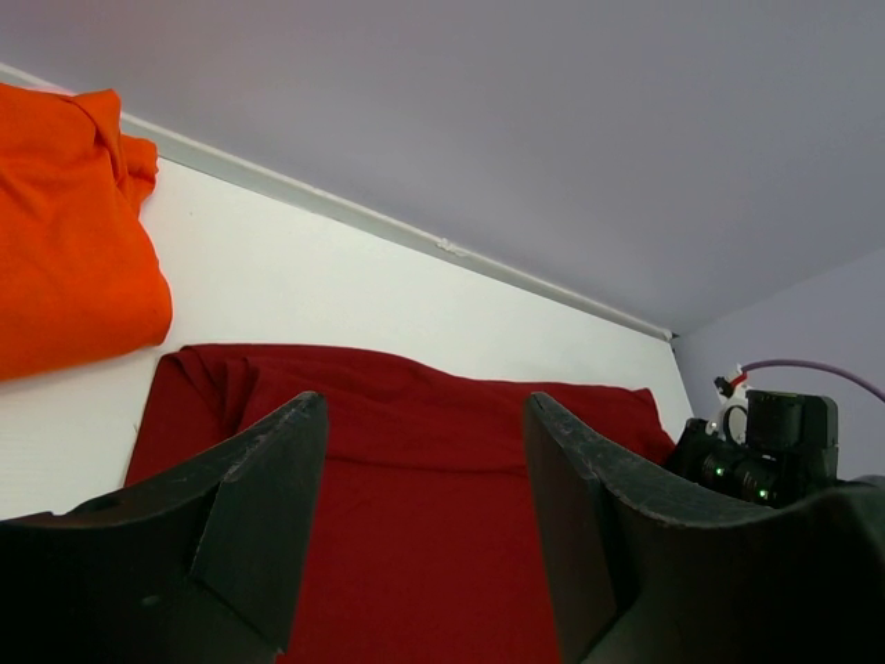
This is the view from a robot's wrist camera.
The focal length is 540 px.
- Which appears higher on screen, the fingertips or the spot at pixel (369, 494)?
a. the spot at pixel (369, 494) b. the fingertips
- b
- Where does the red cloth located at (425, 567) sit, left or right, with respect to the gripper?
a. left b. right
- a
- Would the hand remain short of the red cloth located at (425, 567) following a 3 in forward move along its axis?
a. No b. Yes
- a
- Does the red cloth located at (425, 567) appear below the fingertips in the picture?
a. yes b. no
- a
